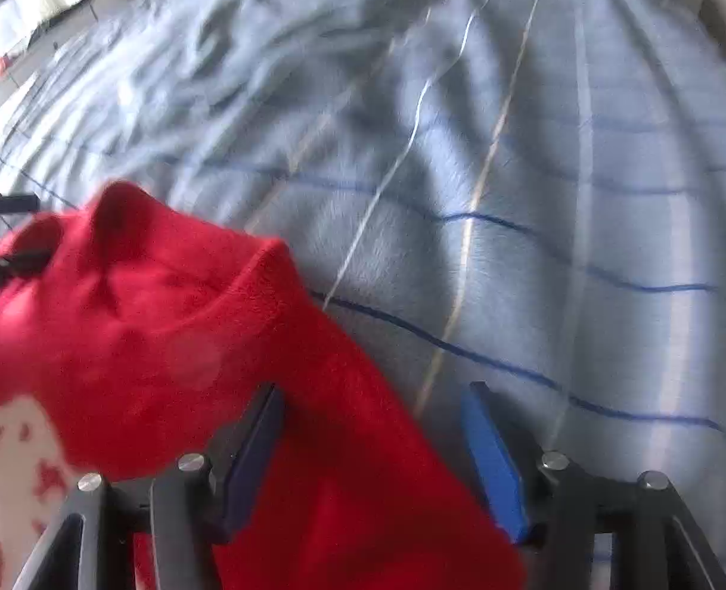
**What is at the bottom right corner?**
It is a dark gripper finger with a blue pad.

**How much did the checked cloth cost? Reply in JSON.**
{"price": null, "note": "can't tell from the photo"}

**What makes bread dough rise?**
Yeast

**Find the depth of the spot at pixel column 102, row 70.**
36.5 centimeters

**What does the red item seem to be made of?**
It seems to be made of soft fabric.

